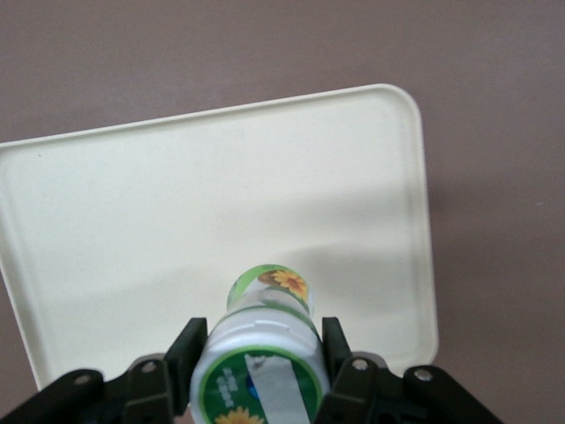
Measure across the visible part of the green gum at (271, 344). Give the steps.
Physical size ≈ 4.3 cm
Opposite edges: (206, 344), (320, 344)
Size in pixels = 320 - 206 = 114 px
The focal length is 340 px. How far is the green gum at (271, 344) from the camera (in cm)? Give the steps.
Distance = focal length × physical size / size in pixels = 340 × 4.3 / 114 = 12.8 cm
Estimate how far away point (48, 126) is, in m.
0.292
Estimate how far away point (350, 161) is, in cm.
29.6
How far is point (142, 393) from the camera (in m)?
0.091
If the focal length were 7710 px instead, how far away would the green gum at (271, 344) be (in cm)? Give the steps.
Distance = focal length × physical size / size in pixels = 7710 × 4.3 / 114 = 290.8 cm
